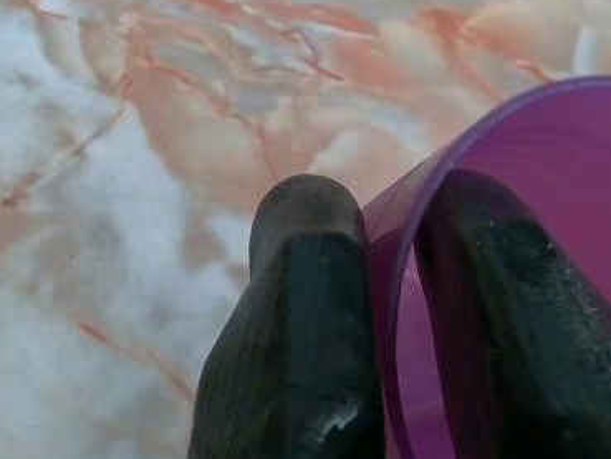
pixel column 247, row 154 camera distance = 8 in.
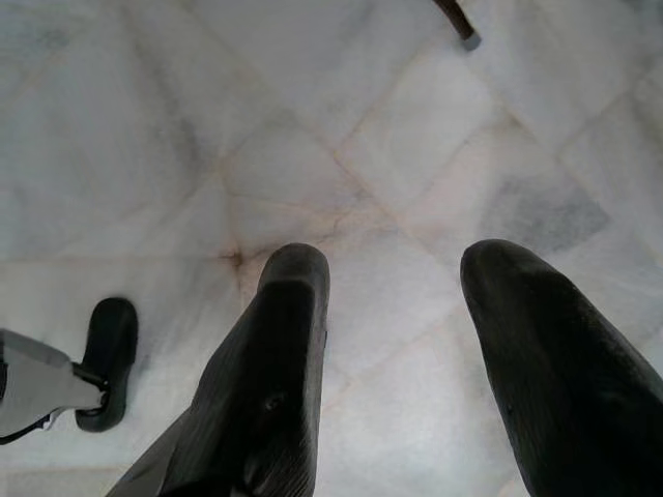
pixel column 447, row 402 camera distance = 25 in.
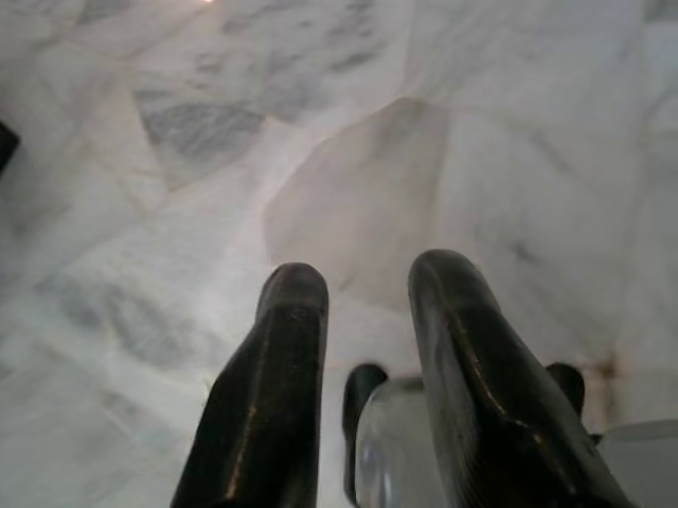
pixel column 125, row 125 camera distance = 27 in.
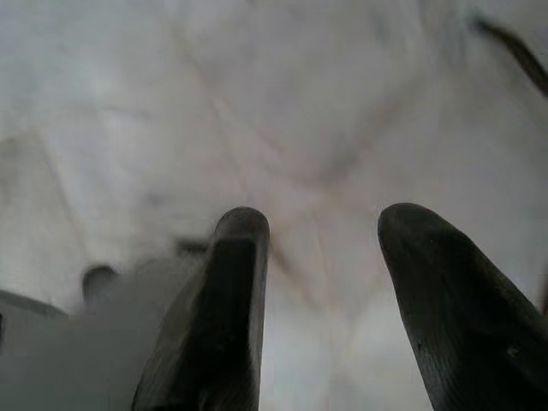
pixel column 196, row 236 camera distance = 25 in.
